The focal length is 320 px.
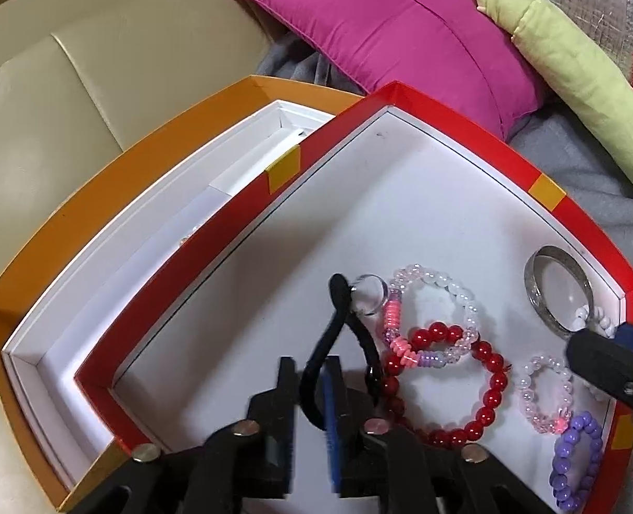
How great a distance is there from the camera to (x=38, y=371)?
173mm

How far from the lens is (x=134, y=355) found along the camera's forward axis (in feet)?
0.397

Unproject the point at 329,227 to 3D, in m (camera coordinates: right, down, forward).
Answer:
(0.007, -0.016, 0.167)

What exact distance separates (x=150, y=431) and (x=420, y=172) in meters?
0.210

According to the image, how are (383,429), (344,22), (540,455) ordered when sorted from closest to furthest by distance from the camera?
(383,429)
(540,455)
(344,22)

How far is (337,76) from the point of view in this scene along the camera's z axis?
328mm

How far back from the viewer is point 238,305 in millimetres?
141

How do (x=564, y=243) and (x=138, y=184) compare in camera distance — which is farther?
(x=138, y=184)

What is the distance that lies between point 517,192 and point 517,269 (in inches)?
2.78

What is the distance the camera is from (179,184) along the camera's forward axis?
0.817ft

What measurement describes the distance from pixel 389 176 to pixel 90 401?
0.195 meters

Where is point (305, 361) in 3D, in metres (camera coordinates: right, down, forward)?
(-0.005, 0.044, 0.131)

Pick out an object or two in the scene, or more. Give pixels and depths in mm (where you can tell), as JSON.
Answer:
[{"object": "orange-rimmed box", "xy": [61, 219], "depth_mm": 208}, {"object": "clear-and-white bead bracelet", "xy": [442, 297]}, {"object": "red-rimmed tray", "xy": [416, 99], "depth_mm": 209}, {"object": "red bead bracelet", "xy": [489, 396]}]

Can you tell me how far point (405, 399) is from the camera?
0.125m

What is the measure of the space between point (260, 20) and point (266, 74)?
0.327ft

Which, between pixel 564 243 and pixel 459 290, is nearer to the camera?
pixel 459 290

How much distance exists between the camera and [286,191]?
0.556ft

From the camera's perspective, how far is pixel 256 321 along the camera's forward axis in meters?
0.138
